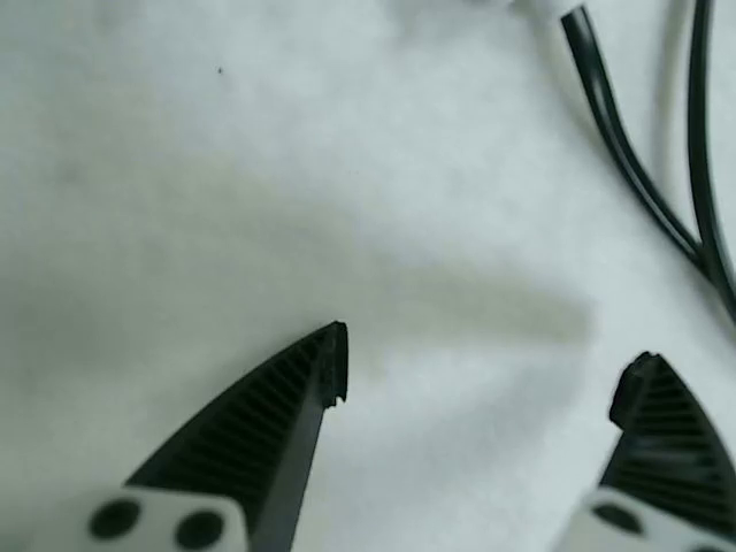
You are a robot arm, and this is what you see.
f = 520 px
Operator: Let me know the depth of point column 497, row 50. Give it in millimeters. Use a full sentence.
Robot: Point column 497, row 50 is at a depth of 116mm.
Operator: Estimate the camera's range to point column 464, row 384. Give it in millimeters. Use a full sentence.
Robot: From where the picture was taken, point column 464, row 384 is about 135mm away.
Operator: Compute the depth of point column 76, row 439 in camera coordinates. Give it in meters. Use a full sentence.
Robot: The distance between the lens and point column 76, row 439 is 0.132m.
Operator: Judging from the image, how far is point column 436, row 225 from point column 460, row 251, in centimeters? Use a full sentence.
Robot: distance from point column 436, row 225 to point column 460, row 251 is roughly 0.9cm
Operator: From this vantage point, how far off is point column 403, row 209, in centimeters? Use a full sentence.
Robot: The camera sees point column 403, row 209 at a depth of 12.3cm.
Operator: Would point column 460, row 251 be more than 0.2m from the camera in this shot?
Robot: No
